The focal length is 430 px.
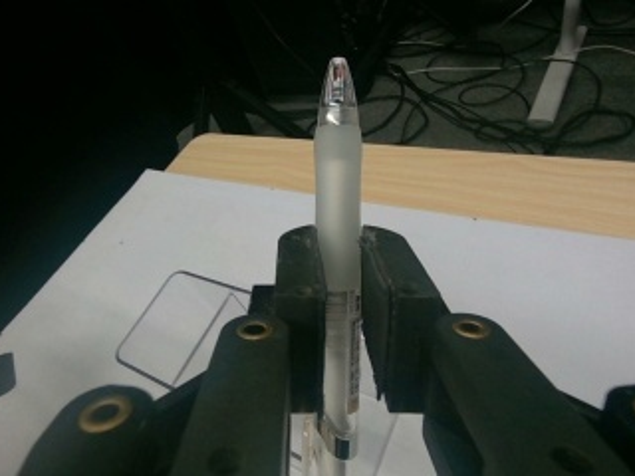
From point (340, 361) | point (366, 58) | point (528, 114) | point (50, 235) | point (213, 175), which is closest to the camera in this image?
point (340, 361)

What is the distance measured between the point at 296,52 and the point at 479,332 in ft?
5.045

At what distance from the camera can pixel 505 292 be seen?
292 mm

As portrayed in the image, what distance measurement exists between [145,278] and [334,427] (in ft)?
1.196

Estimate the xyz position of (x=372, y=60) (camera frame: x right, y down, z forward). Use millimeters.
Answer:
(194, -638, 1553)

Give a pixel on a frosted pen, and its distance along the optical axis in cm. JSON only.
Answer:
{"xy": [338, 246], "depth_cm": 8.5}

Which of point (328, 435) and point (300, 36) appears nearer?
point (328, 435)

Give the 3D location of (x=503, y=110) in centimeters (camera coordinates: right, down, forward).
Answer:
(55.9, -38.7, 132.1)

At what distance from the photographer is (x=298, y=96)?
1685 mm

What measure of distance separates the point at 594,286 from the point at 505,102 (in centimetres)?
122.5

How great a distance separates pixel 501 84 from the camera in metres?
1.396

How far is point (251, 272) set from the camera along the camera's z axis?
14.72 inches

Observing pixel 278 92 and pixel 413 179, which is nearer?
pixel 413 179

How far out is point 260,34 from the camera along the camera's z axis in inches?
55.28

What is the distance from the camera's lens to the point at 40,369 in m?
0.377

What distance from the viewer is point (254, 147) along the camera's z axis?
0.530m

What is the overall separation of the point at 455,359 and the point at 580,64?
5.135ft

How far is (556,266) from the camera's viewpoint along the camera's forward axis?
11.50 inches
